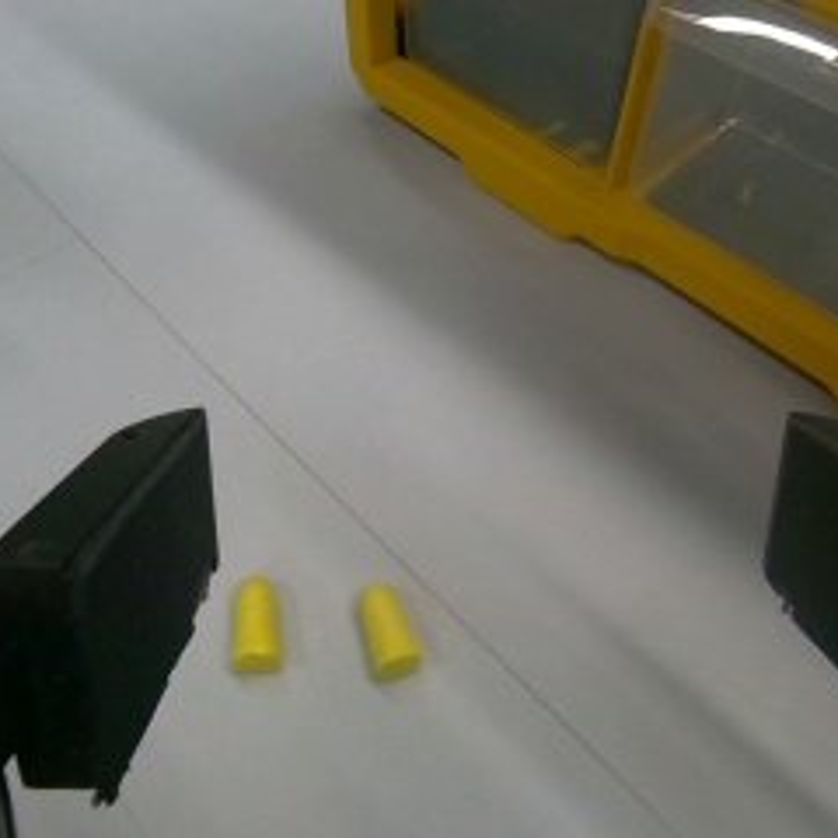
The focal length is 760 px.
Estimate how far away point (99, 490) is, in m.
0.077
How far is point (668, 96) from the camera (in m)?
0.235
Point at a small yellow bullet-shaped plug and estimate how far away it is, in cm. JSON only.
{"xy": [392, 651], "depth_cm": 19.2}
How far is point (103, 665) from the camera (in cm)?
6.9
